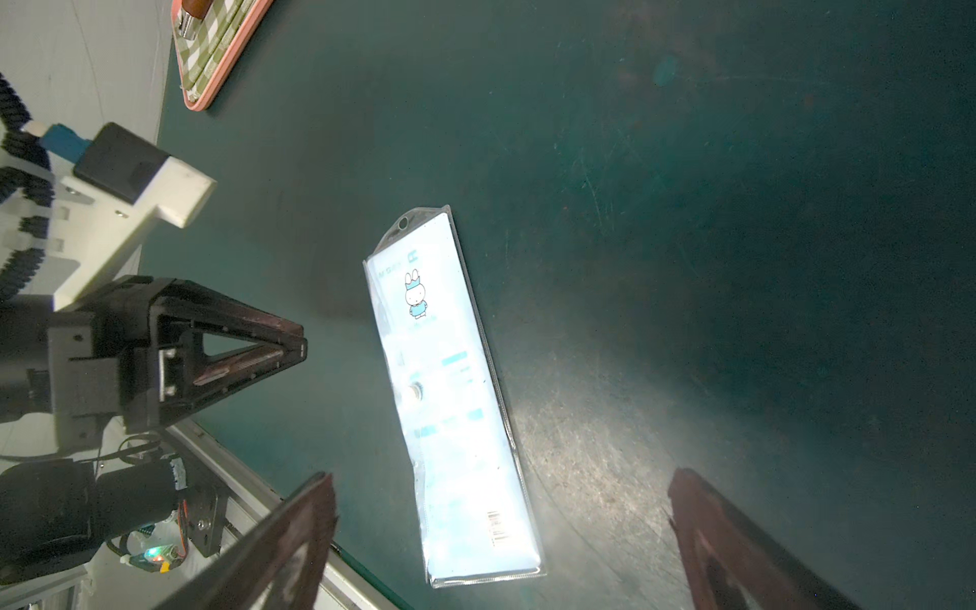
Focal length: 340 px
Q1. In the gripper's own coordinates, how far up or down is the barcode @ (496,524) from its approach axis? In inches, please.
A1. 4.9 inches down.

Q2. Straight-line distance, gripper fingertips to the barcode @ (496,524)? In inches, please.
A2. 5.6 inches.

